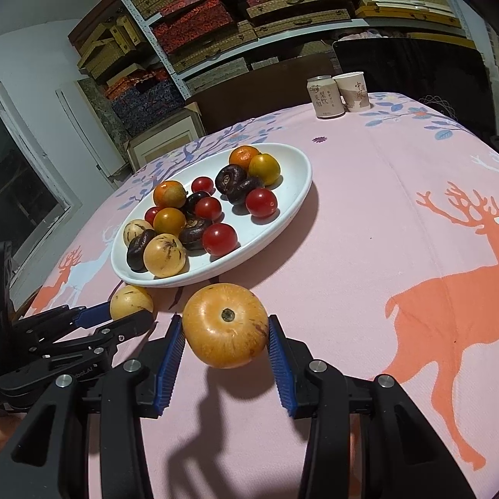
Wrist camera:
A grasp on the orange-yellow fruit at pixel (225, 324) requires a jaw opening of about 41 mm.
